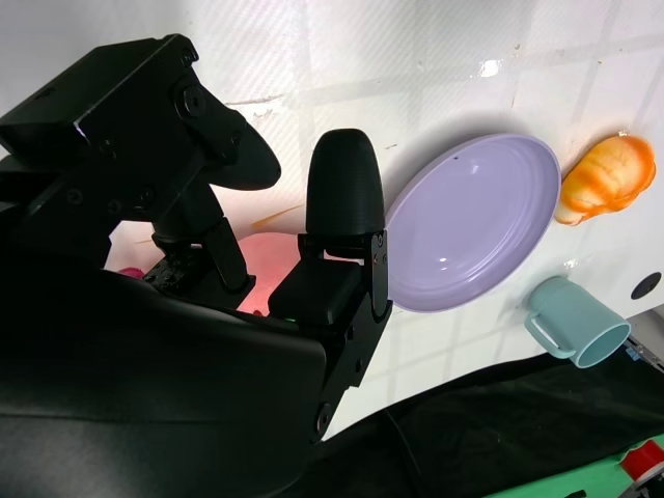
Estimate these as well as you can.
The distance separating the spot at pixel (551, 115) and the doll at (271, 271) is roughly 28.5 centimeters.
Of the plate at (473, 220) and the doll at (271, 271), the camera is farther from the plate.
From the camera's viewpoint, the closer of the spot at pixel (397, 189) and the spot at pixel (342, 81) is the spot at pixel (342, 81).
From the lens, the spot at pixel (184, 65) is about 8.6 centimeters away.
